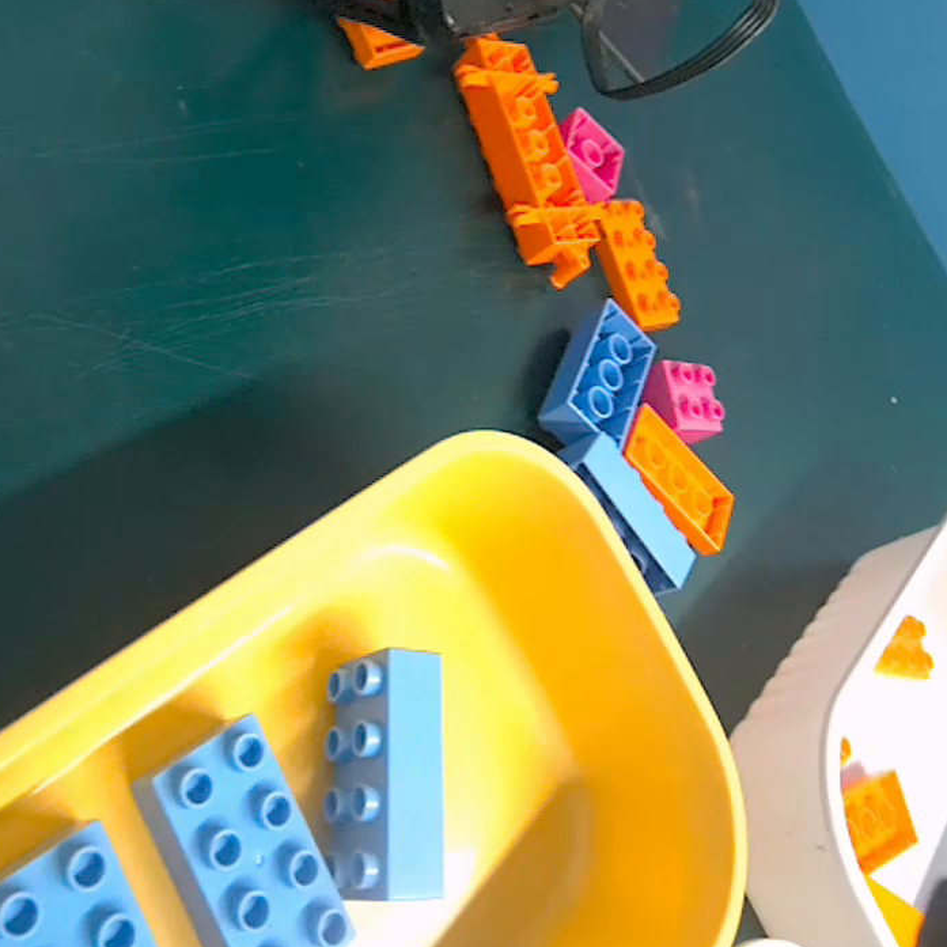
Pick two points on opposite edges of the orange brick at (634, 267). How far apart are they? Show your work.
Physical size: about 6.2 cm
Opposite edges: (609, 201), (657, 328)
Size in pixels = sqrt((657 - 609)^2 + (328 - 201)^2) = 136 px
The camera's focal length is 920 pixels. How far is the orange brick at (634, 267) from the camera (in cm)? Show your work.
Depth = focal length * physical size / size in pixels = 920 * 6.2 / 136 = 41.9 cm
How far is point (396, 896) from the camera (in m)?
0.249
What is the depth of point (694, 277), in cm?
49.0
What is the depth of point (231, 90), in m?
0.338
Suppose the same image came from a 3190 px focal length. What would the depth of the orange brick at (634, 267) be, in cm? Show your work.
Depth = focal length * physical size / size in pixels = 3190 * 6.2 / 136 = 145.4 cm
